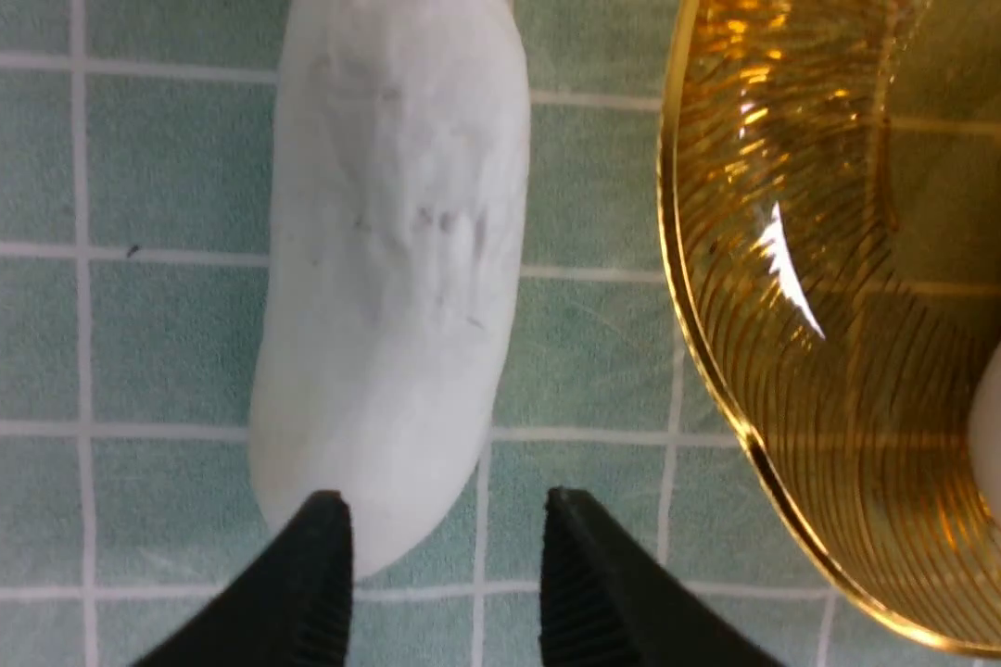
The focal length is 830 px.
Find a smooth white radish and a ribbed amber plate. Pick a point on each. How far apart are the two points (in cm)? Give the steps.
Smooth white radish: pixel (394, 278), depth: about 14.9 cm
Ribbed amber plate: pixel (719, 306), depth: about 20.0 cm
Gap in the image plane: about 7.5 cm
Depth gap = 20.0 - 14.9 = 5.1 cm
Straight-line distance = sqrt(gap in the image plane^2 + depth gap^2) = sqrt(7.5^2 + 5.1^2) = 9.1 cm
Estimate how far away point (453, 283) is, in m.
0.15
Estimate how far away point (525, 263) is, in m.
0.20
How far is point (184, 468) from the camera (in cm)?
20.1
